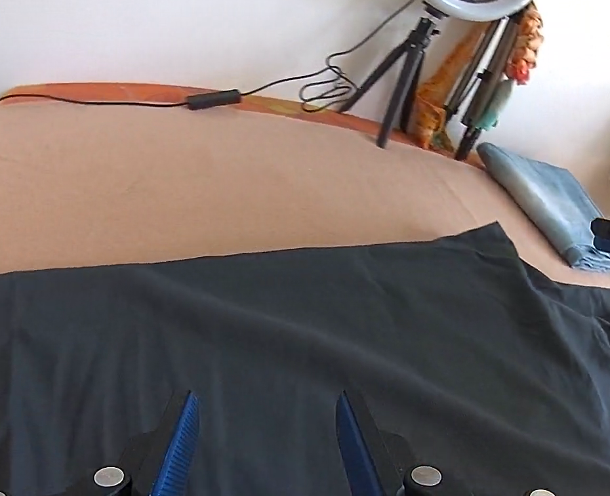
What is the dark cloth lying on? The dark cloth is lying on a tan surface.
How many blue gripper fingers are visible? Two.
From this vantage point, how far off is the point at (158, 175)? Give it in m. 0.326 meters
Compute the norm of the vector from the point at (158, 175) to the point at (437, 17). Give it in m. 0.422 meters
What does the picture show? A gripper with two blue-lined fingers is over a dark cloth spread on a tan surface, with folded denim, a black cable and a tripod near a white wall.
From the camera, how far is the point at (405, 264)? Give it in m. 0.311 meters
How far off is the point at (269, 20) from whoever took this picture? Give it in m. 0.486 meters
